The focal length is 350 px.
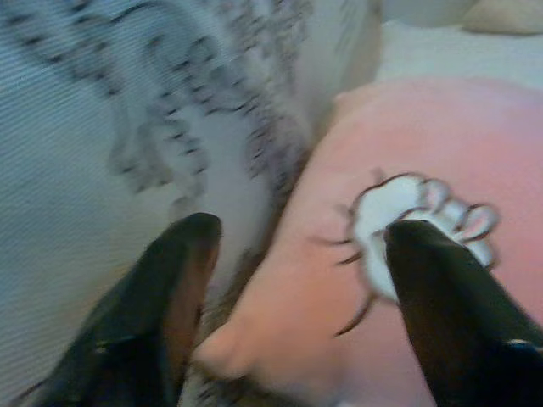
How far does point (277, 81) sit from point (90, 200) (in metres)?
0.195

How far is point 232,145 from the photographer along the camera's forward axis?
202 millimetres

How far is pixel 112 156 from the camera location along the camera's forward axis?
12.4 centimetres

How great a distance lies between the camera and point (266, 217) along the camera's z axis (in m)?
0.243

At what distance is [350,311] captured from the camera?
0.547 ft

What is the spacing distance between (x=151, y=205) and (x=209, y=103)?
0.068 metres

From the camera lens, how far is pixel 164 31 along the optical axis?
0.150 m

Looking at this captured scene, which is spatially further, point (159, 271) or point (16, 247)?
point (16, 247)

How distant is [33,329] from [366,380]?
0.439 feet

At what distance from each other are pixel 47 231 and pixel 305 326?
0.118 metres

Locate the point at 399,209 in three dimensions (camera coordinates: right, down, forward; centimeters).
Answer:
(6.9, 0.4, 19.2)

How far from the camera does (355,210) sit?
0.657 ft

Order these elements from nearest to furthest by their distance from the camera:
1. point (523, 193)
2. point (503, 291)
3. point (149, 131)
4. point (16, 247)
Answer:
point (503, 291) → point (16, 247) → point (149, 131) → point (523, 193)

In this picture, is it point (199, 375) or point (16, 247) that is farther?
point (199, 375)

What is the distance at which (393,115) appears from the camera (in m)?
0.267

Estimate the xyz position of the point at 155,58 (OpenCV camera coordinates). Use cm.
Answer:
(-5.0, -6.0, 14.5)

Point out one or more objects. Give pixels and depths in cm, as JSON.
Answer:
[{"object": "pillow", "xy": [406, 153], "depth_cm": 22.4}]

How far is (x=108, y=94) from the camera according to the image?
0.123 m
